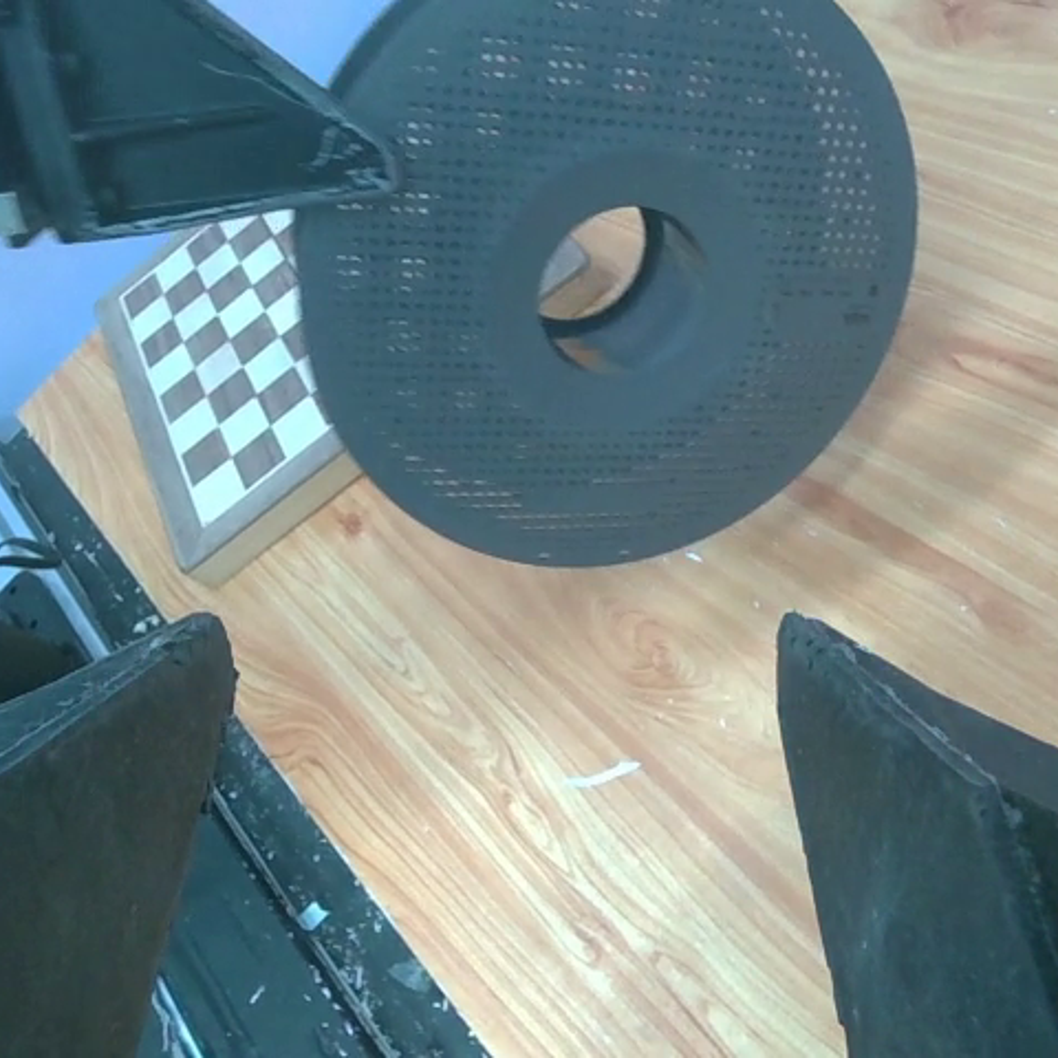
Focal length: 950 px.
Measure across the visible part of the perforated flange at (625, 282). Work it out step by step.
True size: about 19.1 cm
Edges: (303, 282), (907, 282)
Size in pixels = 907 - 303 = 604 px
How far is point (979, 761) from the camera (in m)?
0.085
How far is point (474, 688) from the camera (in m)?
0.449
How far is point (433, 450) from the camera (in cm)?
30.2
